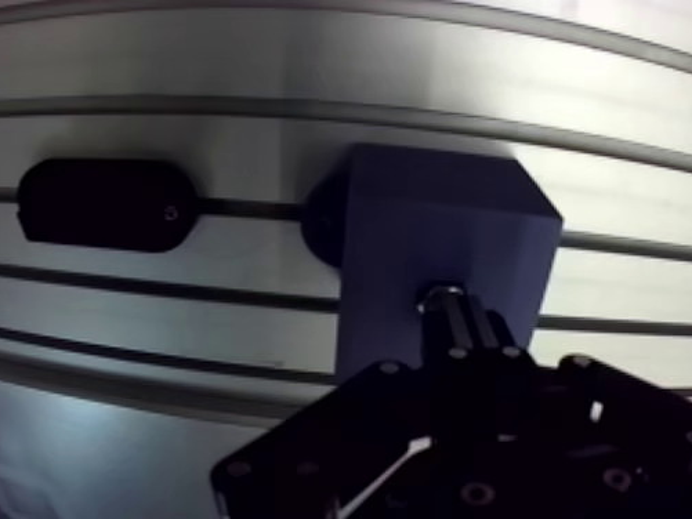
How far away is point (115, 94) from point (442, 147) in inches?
6.13

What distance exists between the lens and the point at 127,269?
271 millimetres

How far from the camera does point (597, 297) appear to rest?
10.34 inches

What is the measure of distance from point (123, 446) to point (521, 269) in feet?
0.935

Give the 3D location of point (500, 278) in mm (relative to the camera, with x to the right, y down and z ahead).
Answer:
(54, 7, 182)

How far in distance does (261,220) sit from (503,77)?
0.130m

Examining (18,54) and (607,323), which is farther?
(607,323)

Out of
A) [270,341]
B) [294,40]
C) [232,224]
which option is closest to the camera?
[294,40]

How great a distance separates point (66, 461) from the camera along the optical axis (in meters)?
0.338

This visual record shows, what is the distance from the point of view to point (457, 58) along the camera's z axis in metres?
0.213

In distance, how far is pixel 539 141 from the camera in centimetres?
23.1

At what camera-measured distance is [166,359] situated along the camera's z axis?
30.4cm

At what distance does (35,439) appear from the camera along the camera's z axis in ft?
1.083

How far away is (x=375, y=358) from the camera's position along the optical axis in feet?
0.653

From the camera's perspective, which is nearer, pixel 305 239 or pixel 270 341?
pixel 305 239

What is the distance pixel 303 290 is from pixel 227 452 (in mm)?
126

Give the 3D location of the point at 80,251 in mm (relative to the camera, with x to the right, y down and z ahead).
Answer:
(-147, -4, 267)

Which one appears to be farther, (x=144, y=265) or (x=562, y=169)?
(x=144, y=265)

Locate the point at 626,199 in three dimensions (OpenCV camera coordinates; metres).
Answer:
(0.139, -0.030, 0.236)

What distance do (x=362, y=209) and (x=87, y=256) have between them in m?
0.177

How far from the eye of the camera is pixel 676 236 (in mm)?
242

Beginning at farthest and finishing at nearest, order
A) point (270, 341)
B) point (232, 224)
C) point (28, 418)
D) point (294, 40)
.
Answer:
point (28, 418)
point (270, 341)
point (232, 224)
point (294, 40)

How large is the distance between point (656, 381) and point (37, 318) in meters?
0.393
